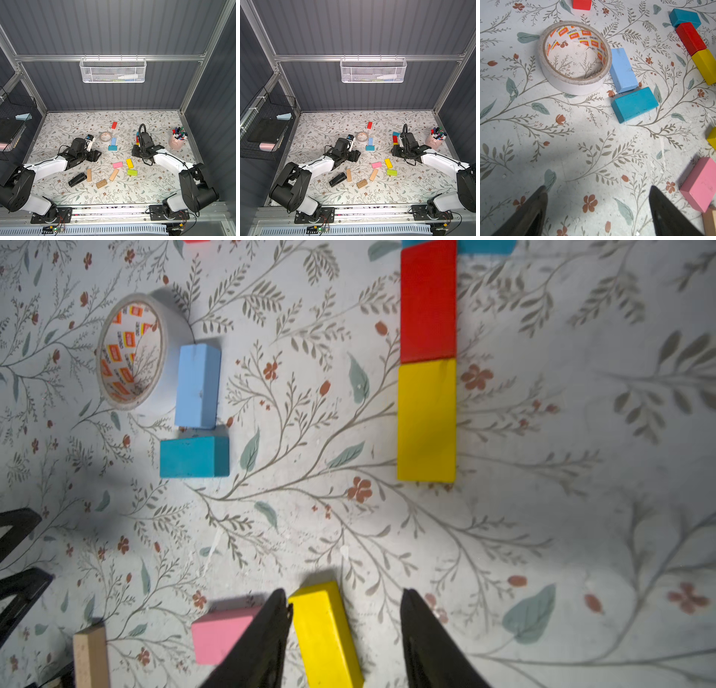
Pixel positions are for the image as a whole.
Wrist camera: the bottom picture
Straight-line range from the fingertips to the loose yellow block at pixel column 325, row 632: 74 mm.
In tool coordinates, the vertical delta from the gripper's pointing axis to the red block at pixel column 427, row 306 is 97 mm up.
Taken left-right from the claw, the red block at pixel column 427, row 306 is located 43 mm to the right.
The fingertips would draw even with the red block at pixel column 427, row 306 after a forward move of 94 mm.
